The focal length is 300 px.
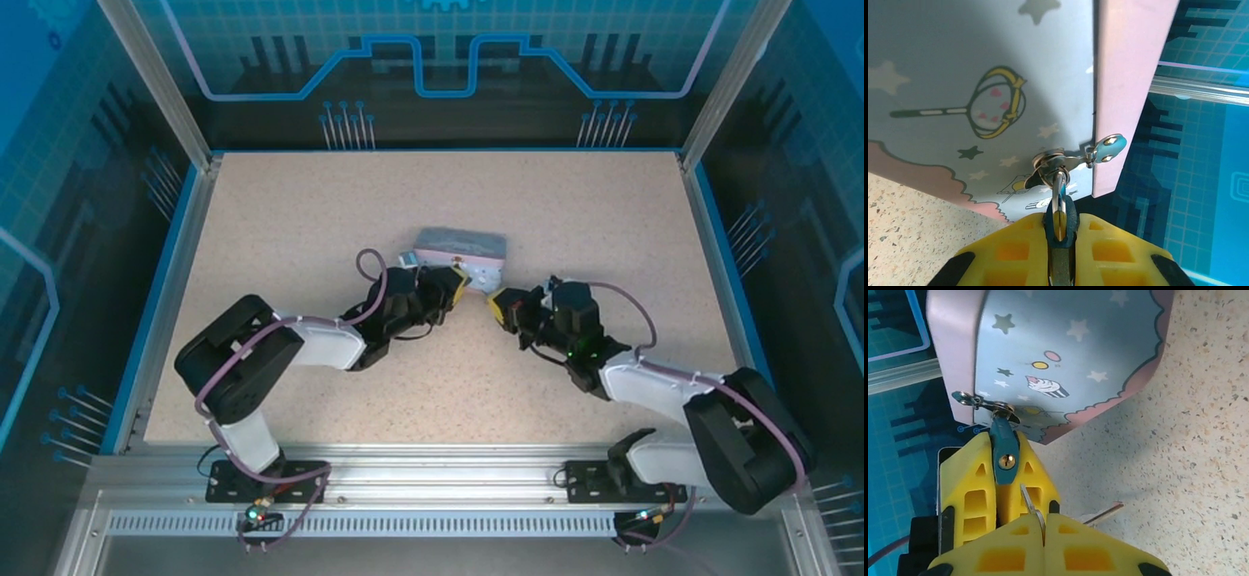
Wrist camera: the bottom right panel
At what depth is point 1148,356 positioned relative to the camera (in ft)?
0.298

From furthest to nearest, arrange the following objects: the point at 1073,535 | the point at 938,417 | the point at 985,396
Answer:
the point at 938,417 > the point at 985,396 > the point at 1073,535

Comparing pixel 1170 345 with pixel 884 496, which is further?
pixel 884 496

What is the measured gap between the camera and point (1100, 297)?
8.4 centimetres

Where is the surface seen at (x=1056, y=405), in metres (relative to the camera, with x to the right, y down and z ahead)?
(-0.001, -0.012, 0.137)

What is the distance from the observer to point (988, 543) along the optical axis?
0.073 metres

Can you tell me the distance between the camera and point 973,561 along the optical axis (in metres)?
0.065

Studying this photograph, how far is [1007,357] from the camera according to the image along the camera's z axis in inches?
3.98

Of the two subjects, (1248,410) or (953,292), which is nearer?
(953,292)

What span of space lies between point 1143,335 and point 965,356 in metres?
0.061

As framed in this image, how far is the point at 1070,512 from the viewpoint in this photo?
1.680 ft

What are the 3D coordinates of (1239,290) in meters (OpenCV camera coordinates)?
(0.081, -0.064, 0.136)

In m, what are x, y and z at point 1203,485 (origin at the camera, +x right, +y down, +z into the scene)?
(0.092, 0.034, 0.197)

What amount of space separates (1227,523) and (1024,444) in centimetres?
13.5

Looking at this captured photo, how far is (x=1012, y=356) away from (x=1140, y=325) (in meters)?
0.042

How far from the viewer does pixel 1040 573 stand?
0.062 metres

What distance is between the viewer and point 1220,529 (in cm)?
19.7

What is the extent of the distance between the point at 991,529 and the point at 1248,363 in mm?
144

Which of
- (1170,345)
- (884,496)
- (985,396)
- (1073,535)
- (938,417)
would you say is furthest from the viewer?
(938,417)

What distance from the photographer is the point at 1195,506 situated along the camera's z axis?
0.690 ft

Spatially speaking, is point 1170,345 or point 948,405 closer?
point 1170,345

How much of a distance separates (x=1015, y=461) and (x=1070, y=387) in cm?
4.8

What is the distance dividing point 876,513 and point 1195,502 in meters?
0.741
